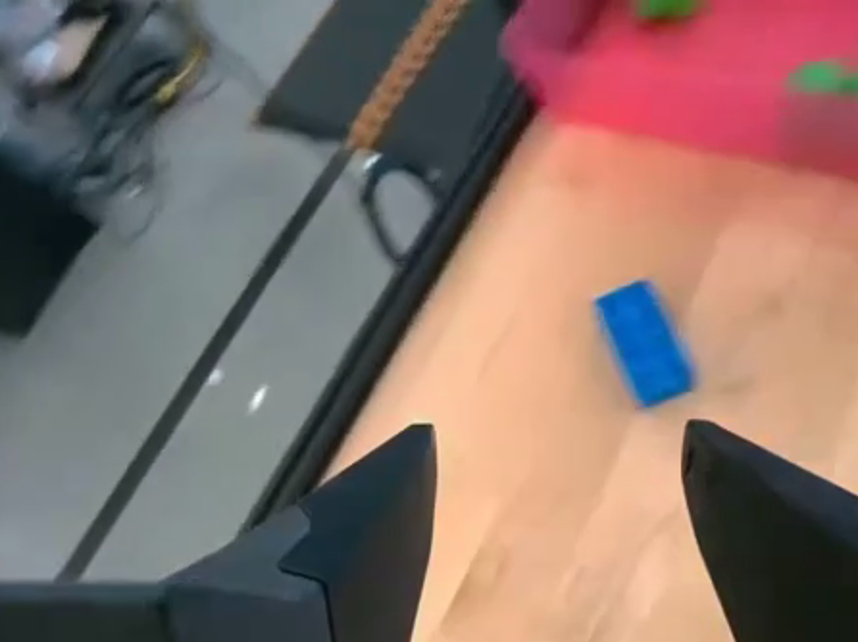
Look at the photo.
Q: How wide does the blue block at pixel column 653, row 358 measure? (Unit: centimeters)
A: 3.1 cm
Q: Check the length of the blue block at pixel column 653, row 358. (Unit: centimeters)
A: 6.4 cm
Q: how far away is the blue block at pixel column 653, row 358 from the pink tray at pixel column 681, row 83
(Unit: centimeters)
A: 15.1 cm
Q: Find the depth of the pink tray at pixel column 681, row 83. (Unit: centimeters)
A: 33.6 cm
Q: How far does the camera sit from the blue block at pixel column 653, row 358? (Unit: centimeters)
A: 32.0 cm
